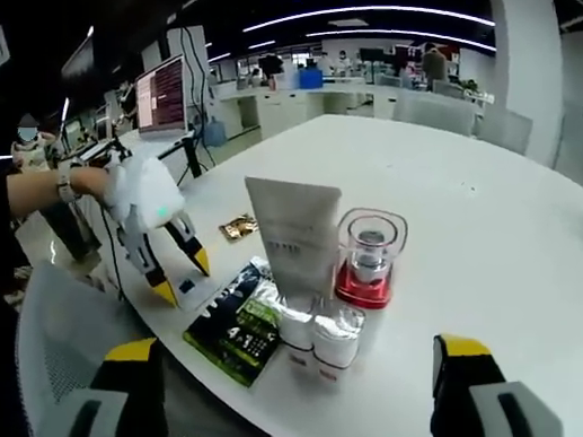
What distance is the upside-down white tube near (297, 237) from the camera at?
A: 7 cm B: 14 cm C: 3 cm
B

How far does the upside-down white tube near (297, 237) sit from point (460, 244)?
A: 32 cm B: 3 cm C: 7 cm D: 15 cm
A

Estimate depth: point (320, 246).
A: 14 cm B: 57 cm C: 22 cm D: 35 cm
A

